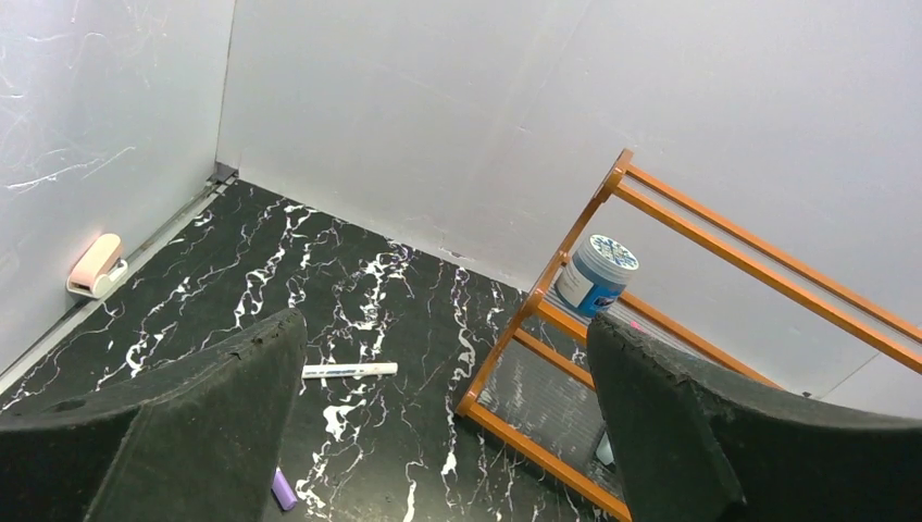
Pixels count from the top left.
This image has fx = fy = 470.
What is the distance between the camera and the purple-capped marker at column 283, row 492? (Unit: centimeters) Roughly is fine. Digits only.
Answer: 39
Left or right of the claw is the purple-capped marker at column 283, row 492?
Answer: left
